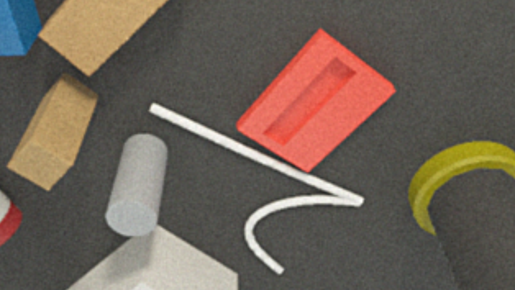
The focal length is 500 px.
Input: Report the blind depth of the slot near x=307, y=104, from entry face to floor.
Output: ~0.8cm
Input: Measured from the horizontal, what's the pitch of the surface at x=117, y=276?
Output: ~90 deg
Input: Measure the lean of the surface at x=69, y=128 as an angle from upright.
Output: ~0 deg
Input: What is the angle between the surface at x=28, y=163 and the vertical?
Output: ~90 deg
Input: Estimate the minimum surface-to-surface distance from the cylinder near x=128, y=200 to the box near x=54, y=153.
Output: ~3.7cm
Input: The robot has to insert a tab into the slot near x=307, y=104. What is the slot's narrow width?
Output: ~2.0cm
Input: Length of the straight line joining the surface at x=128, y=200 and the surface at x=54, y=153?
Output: ~5.5cm
